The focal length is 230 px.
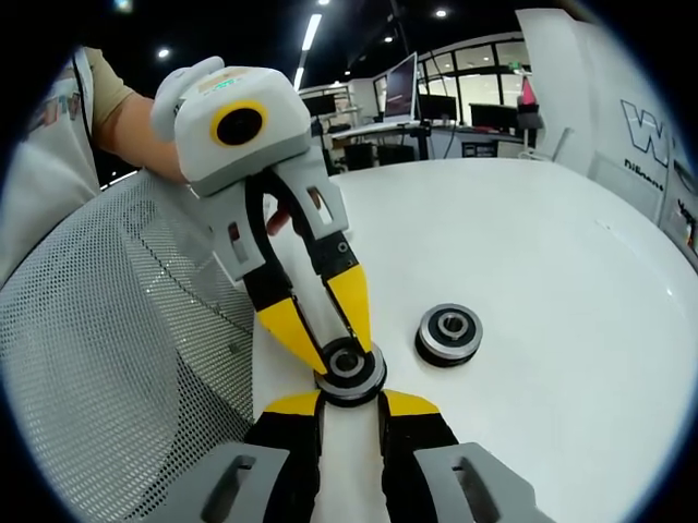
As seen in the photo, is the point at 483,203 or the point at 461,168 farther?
the point at 461,168

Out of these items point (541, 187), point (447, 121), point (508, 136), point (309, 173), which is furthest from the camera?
point (447, 121)

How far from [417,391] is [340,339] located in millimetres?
57

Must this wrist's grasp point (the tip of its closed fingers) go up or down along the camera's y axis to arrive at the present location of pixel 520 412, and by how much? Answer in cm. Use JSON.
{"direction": "down", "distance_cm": 2.0}

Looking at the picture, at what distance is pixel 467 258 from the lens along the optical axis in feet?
0.689

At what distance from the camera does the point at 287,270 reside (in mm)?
239

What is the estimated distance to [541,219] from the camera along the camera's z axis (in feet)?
0.831

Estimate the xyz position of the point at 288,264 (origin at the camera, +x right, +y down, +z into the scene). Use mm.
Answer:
(-70, -14, 249)

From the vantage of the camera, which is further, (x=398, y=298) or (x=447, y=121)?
(x=447, y=121)

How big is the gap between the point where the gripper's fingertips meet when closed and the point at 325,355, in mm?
25

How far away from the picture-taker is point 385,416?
0.086 m

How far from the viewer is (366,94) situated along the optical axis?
10.144ft

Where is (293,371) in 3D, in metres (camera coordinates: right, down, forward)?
(-0.040, 0.065, 0.146)

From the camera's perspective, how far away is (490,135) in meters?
1.354

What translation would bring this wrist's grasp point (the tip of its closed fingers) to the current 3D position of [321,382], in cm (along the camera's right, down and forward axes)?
(-2.1, -0.2, -0.5)

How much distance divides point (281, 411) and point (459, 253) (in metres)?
0.212

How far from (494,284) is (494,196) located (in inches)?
9.37

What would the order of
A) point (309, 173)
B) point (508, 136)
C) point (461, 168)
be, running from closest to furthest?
point (309, 173) → point (461, 168) → point (508, 136)

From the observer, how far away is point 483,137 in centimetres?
137.0

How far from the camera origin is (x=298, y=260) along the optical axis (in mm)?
250

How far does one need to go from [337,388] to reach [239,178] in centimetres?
12.4

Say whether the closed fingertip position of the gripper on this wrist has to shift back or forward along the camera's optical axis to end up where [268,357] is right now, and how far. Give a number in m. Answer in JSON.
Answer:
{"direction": "forward", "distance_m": 0.032}

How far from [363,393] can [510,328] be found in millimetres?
119

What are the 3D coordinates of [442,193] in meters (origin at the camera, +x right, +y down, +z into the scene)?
(0.152, -0.141, 0.349)

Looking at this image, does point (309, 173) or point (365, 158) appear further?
point (365, 158)

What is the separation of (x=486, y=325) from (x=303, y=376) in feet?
0.446

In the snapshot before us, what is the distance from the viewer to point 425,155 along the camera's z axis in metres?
0.658
